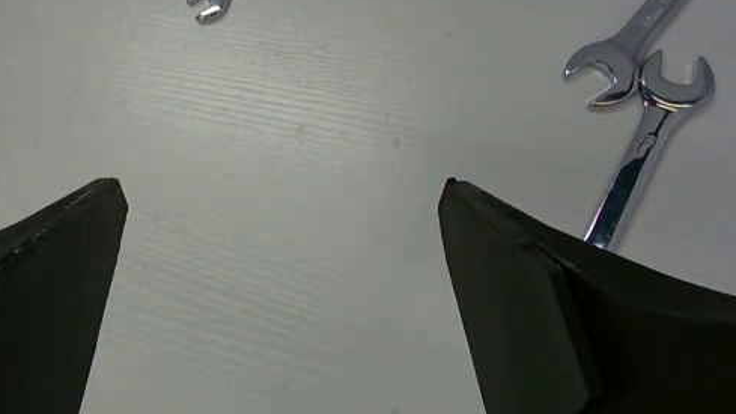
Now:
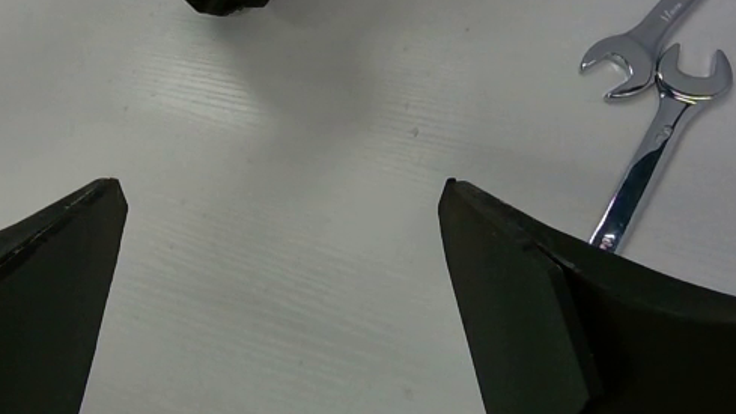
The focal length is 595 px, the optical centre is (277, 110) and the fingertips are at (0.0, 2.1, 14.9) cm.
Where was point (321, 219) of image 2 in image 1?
[302, 234]
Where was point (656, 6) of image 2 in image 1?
[638, 12]
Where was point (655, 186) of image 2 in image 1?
[641, 195]
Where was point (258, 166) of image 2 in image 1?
[235, 180]
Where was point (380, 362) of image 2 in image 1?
[365, 383]
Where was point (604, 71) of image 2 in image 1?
[587, 78]
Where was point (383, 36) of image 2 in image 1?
[361, 43]
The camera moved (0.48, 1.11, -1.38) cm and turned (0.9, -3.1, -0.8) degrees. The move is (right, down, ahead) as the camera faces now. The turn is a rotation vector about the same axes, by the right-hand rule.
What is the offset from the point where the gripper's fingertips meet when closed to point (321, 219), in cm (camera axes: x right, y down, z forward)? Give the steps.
In image 1: (302, 234)
Lens distortion: small
Without the rotation = (302, 234) rotated by (-0.9, 3.1, 0.8) degrees = (333, 245)
Shift in y = 245 - 219 = 26 px
Pixels from centre = 245 - 110 = 135 px
Depth = (focal length * move down - pixels from centre * move ahead) / shift = (595 * 1.11 - 135 * (-1.38)) / 26 = (660.45 - (-186.3)) / 26 = 846.75 / 26 = 32.6 cm
Right of the camera = (x - centre x) * depth / focal length = (321 - 277) * 32.6 / 595 = 2.4 cm
Down from the camera = (y - centre y) * depth / focal length = (219 - 110) * 32.6 / 595 = 6.0 cm
Offset = (right, down, depth) - fingertips = (2.4, 6.0, 32.6) - (0.0, 2.1, 14.9) = (2.4, 3.9, 17.7) cm
Is that point where the fingertips would close? no
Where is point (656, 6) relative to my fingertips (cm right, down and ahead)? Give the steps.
In image 1: (638, 12)
Lens distortion: small
Without the rotation = (638, 12) rotated by (-0.9, 3.1, 0.8) degrees = (684, 24)
Shift in x = 684 - 656 = 28 px
Pixels from centre = 684 - 277 = 407 px
Depth = (focal length * move right - pixels from centre * move ahead) / shift = (595 * 0.48 - 407 * (-1.38)) / 28 = (285.6 - (-561.66)) / 28 = 847.26 / 28 = 30.3 cm
Right of the camera ≈ 19.6 cm
Down from the camera ≈ -5.4 cm
Offset = (right, down, depth) - fingertips = (19.6, -5.4, 30.3) - (0.0, 2.1, 14.9) = (19.6, -7.5, 15.4) cm
Is that point where the fingertips would close? no
